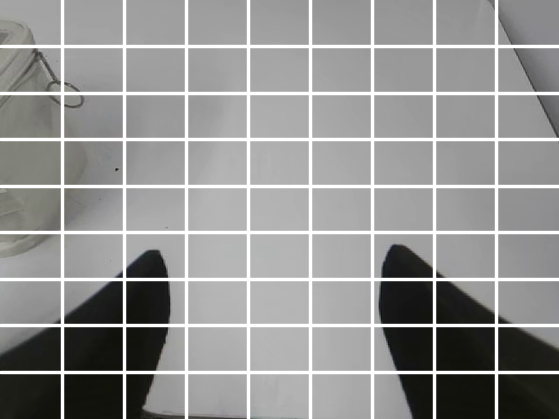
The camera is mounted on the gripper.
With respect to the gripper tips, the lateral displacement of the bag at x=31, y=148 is 182 millimeters left.
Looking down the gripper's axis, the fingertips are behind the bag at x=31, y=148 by 216 millimeters.
